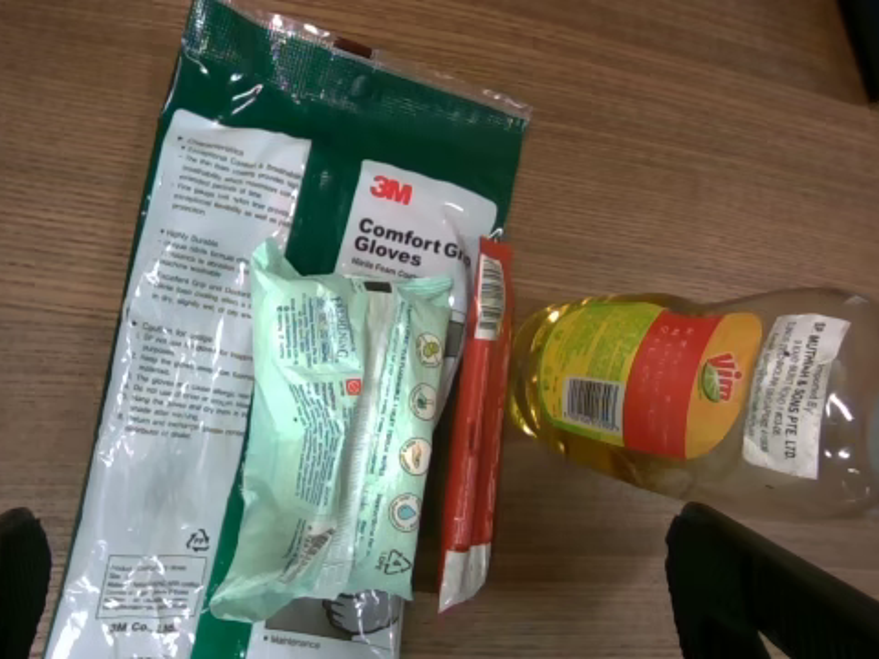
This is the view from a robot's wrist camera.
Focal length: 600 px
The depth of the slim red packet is 23.1 cm.
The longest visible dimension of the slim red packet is 14.2 cm.
